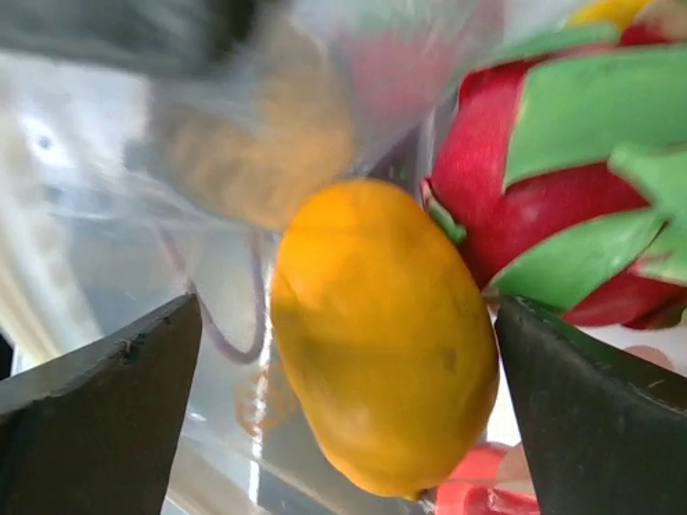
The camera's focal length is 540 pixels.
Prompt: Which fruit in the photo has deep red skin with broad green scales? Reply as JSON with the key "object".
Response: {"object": "dragon fruit"}

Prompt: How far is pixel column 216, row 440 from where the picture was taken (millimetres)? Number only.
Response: 402

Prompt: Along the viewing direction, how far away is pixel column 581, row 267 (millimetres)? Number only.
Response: 126

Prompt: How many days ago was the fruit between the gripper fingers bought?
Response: The photo can't tell us when that fruit was bought.

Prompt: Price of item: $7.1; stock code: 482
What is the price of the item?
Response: $7.1

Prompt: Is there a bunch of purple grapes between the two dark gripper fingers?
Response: No, there isn't.

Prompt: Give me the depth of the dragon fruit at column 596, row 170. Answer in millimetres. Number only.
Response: 125

